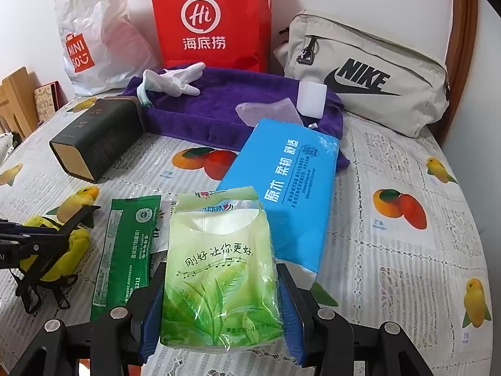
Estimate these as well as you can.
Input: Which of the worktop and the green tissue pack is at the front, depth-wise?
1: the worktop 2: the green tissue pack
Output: 2
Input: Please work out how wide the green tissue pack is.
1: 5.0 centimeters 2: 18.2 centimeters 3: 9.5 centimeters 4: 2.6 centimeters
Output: 1
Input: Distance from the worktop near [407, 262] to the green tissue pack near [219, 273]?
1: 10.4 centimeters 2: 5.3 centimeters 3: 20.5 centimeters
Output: 3
